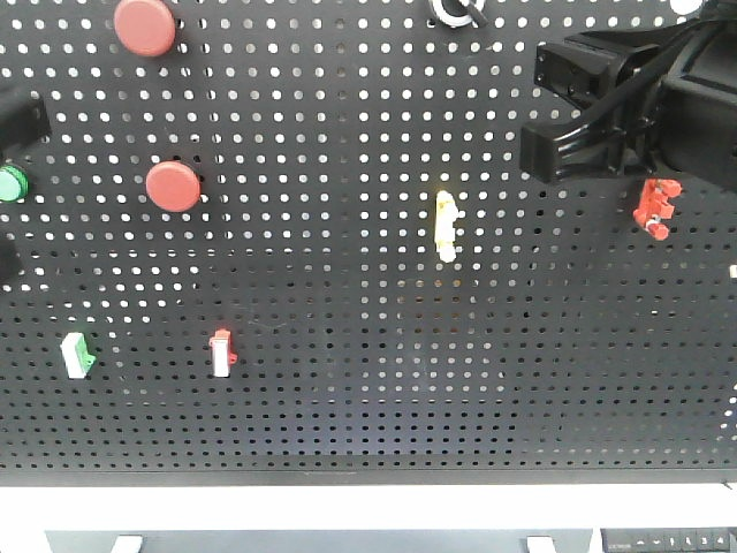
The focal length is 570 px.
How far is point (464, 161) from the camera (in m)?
0.438
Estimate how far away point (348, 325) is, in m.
0.503
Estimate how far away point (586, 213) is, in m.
0.462
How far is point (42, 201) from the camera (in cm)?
44.6
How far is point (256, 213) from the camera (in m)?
0.452
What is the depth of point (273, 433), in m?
0.557
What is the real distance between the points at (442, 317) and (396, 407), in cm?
10.5
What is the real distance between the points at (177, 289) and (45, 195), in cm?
12.3
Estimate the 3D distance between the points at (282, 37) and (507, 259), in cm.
24.6
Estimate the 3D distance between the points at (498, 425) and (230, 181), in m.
0.338
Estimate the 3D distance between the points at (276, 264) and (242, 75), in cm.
15.1
